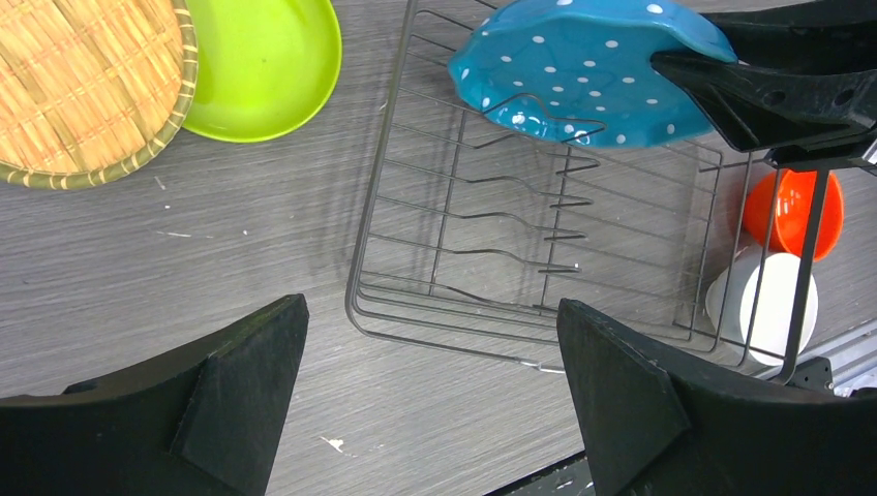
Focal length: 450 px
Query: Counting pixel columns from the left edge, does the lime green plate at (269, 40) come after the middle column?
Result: no
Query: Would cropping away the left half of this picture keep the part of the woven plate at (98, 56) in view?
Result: no
